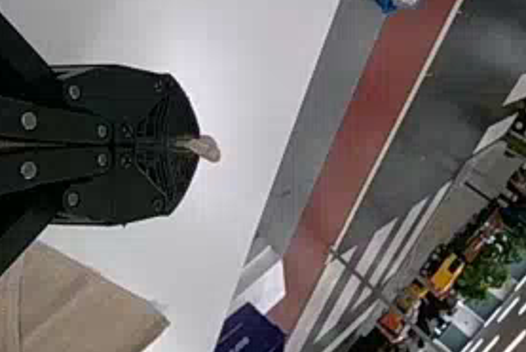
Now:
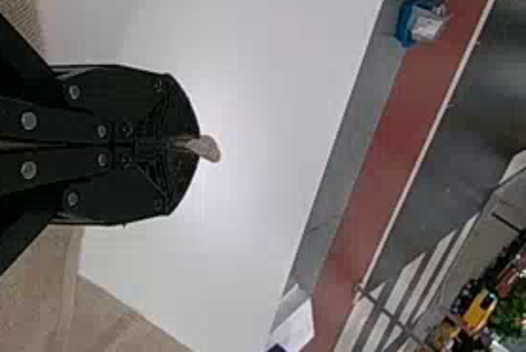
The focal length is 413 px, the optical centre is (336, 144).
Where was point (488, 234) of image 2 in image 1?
[460, 202]
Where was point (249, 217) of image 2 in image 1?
[209, 184]
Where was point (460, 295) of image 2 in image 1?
[429, 259]
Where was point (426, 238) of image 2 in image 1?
[399, 205]
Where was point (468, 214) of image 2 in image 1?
[441, 182]
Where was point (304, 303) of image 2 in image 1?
[275, 264]
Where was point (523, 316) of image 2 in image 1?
[487, 280]
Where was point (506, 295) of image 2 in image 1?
[472, 260]
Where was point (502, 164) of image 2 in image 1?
[477, 134]
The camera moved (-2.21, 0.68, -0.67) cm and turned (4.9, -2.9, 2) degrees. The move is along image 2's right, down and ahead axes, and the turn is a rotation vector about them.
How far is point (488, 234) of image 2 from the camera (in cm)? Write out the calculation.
Same point in image 1: (460, 202)
Lens distortion: small
With the camera's turn undone = (460, 202) rotated by (-4.9, 2.9, -2) degrees = (488, 235)
Shift in y = 235 − 234 = 1 px, too small to triangulate
Depth by eye ≈ 798.0 cm
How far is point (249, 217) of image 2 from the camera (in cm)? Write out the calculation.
Same point in image 1: (209, 184)
Lens distortion: small
With the camera's turn undone = (209, 184) rotated by (-4.9, 2.9, -2) degrees = (232, 223)
Shift in x = 232 − 249 = -17 px
Pixels from centre = 232 − 336 = -104 px
Depth = (focal length × move right − pixels from centre × move ahead) ÷ shift = (413 × (-2.21) − (-104) × (-0.67)) ÷ (-17) = (-912.73 − 69.68) ÷ (-17) = -982.41 ÷ (-17) = 57.8 cm
